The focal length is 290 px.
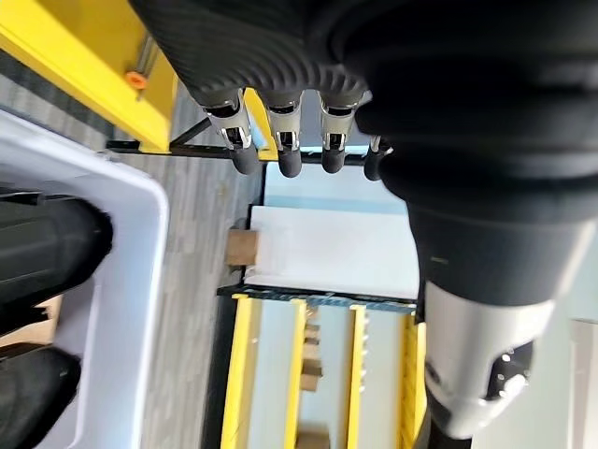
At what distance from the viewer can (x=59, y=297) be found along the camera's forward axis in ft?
1.308

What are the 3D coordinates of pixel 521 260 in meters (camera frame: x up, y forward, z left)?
(-0.004, 0.054, -0.040)

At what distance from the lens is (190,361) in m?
1.215

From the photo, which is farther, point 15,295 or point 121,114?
point 121,114

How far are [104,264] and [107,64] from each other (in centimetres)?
44.8

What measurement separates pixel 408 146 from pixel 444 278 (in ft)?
0.097

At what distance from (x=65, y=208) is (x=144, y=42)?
1.789 feet

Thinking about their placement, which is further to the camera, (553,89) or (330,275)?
(330,275)

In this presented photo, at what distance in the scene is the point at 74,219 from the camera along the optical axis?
15.58 inches

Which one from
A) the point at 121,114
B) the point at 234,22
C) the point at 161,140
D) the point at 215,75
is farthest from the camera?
the point at 161,140

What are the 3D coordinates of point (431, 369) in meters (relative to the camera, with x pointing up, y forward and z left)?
(-0.034, 0.077, -0.033)

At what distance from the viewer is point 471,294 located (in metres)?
0.061

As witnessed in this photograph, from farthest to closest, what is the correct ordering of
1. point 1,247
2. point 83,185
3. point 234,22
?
point 83,185 → point 1,247 → point 234,22

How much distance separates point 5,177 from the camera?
0.331 metres

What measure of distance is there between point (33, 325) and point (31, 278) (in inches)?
2.41

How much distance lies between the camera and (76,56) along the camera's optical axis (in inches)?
21.58

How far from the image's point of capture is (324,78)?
0.259 feet

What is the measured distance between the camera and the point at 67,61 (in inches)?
20.97

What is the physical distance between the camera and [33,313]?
33.0 cm

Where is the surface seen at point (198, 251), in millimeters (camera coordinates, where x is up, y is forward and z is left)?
(-46, 1238, 451)

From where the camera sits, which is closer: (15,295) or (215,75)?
(215,75)

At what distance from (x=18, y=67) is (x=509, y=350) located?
0.931 metres
